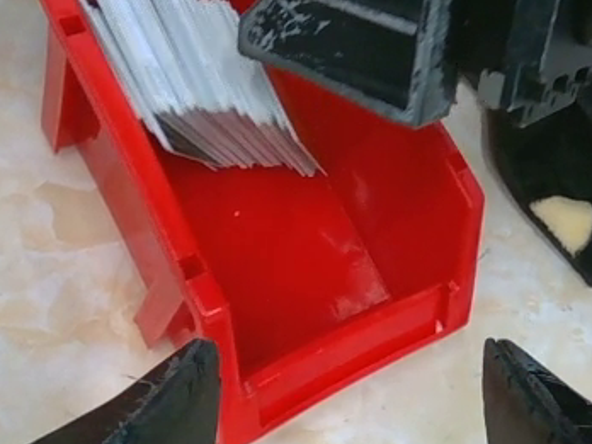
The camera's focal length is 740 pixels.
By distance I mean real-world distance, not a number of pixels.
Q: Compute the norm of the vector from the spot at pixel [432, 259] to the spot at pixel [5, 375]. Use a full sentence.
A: distance from the spot at pixel [432, 259] to the spot at pixel [5, 375] is roughly 6.7 inches
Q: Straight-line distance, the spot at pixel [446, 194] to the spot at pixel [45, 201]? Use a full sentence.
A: The estimated distance from the spot at pixel [45, 201] to the spot at pixel [446, 194] is 6.2 inches.
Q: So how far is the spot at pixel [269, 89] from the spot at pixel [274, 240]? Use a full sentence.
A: In the real scene, the spot at pixel [269, 89] and the spot at pixel [274, 240] are separated by 3.1 inches, point to point.
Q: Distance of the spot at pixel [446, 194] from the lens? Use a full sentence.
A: The range from the camera to the spot at pixel [446, 194] is 11.3 inches.
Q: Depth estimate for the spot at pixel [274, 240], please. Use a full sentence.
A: In this image, the depth of the spot at pixel [274, 240] is roughly 12.8 inches.
